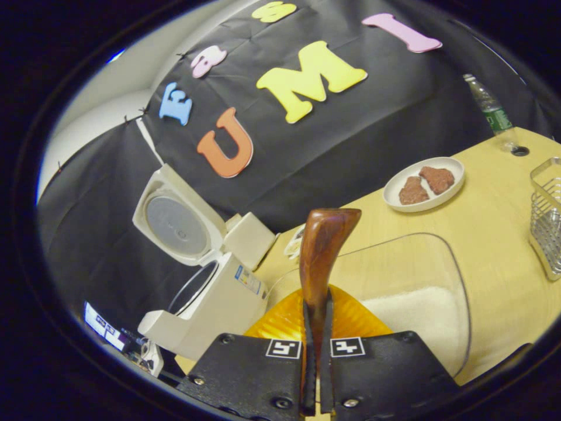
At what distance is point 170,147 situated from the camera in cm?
76.6

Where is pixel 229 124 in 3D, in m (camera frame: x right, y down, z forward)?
(-0.227, -0.403, 0.683)

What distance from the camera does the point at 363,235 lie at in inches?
14.63

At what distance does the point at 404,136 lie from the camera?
436 millimetres

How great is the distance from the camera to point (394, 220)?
13.13 inches

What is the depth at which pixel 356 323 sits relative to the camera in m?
0.077

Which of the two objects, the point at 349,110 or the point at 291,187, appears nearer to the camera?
the point at 349,110

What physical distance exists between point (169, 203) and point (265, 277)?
0.338m

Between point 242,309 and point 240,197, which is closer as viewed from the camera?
point 242,309

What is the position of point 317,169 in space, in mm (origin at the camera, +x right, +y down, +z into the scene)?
(126, -164, 636)

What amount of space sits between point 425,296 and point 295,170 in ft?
1.996

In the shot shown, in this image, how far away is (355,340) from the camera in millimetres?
58

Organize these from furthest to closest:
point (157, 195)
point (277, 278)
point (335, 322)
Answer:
point (277, 278)
point (157, 195)
point (335, 322)

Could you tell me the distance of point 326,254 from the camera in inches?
3.70

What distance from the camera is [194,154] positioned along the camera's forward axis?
2.508 feet

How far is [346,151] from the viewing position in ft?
1.826

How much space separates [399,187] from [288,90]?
0.537 metres

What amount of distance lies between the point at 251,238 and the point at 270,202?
0.660ft

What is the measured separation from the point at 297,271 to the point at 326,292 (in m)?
0.331

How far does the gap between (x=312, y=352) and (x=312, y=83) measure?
721mm

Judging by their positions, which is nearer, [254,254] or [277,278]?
[277,278]

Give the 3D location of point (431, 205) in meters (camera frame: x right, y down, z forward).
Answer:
(0.275, -0.012, 0.259)

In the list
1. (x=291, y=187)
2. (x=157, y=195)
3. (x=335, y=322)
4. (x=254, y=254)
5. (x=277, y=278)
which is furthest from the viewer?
(x=291, y=187)
